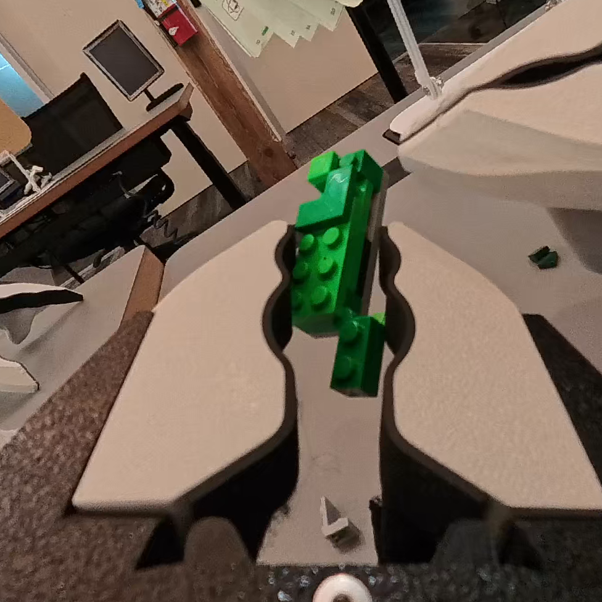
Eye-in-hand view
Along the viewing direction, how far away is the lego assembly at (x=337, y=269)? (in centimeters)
11.5cm.

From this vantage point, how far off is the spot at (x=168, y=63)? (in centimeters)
326.1cm.

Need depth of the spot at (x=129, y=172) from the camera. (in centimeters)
160.8cm.

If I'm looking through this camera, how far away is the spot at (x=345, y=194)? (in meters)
0.121m.

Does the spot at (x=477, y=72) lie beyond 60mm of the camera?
Yes.

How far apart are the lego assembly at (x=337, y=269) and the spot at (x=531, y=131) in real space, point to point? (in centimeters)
5.0cm.

